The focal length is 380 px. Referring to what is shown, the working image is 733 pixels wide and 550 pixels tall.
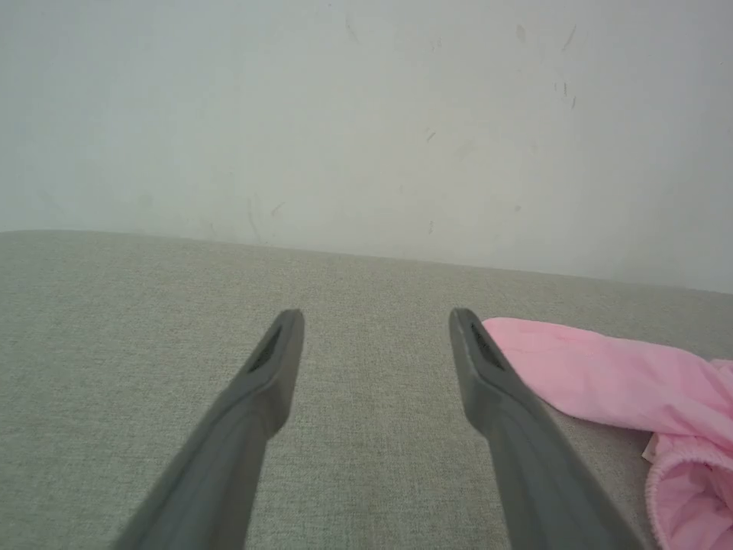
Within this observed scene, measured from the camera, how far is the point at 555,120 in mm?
490

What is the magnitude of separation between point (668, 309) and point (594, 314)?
0.380ft

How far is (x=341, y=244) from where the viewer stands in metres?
0.58

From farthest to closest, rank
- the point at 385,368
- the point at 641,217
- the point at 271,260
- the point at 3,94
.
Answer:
1. the point at 641,217
2. the point at 3,94
3. the point at 271,260
4. the point at 385,368

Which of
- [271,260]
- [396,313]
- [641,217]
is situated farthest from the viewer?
[641,217]

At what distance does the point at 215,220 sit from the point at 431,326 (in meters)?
0.39

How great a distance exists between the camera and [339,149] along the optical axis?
50.8 centimetres

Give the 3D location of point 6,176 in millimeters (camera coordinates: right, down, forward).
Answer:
(-492, -135, 518)

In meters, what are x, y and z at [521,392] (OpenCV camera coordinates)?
(0.031, 0.024, 0.075)

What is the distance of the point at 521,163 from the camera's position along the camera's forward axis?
52.2 centimetres

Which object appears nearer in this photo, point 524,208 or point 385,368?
point 385,368

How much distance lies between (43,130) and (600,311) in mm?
704

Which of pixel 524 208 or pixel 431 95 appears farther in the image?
pixel 524 208

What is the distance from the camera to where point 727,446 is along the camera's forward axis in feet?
0.58

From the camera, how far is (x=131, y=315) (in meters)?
0.29

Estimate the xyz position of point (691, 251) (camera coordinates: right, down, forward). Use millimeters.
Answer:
(557, -39, 604)

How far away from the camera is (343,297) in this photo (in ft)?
1.11

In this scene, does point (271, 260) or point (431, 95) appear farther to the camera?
point (431, 95)

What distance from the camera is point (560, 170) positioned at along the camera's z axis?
20.76 inches

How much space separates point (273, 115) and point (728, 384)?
51.1 cm

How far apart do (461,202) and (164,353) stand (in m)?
0.43

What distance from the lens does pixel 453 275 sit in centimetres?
41.5

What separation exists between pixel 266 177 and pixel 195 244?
154mm
